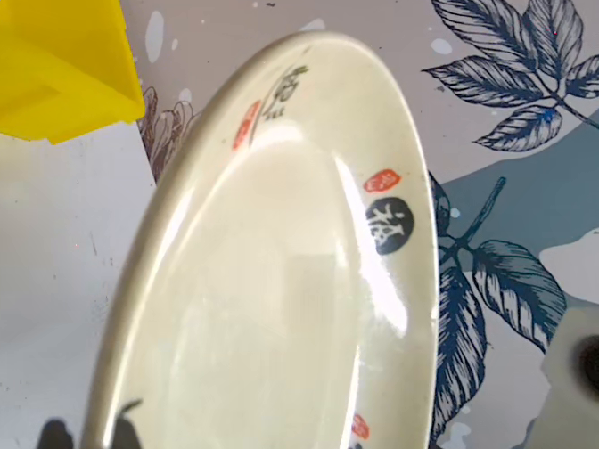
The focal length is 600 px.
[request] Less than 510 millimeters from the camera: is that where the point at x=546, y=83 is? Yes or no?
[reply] No.
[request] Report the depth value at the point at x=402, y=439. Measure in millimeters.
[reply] Looks like 213 millimeters.
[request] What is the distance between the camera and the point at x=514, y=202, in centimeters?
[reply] Estimated at 75.3 centimeters.
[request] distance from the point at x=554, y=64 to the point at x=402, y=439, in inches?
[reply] About 23.9 inches, straight-line.
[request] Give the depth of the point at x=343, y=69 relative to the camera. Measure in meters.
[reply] The depth is 0.162 meters.
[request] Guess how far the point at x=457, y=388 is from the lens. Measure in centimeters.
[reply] 78.3 centimeters or so.
